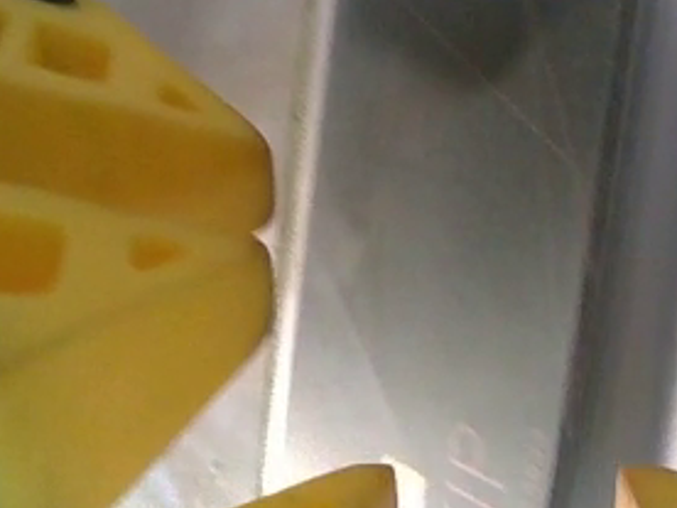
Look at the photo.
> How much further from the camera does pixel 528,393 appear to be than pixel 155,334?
1.1 inches more distance.
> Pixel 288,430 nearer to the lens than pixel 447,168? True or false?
false
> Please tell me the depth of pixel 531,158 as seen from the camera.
5.1 inches or so.
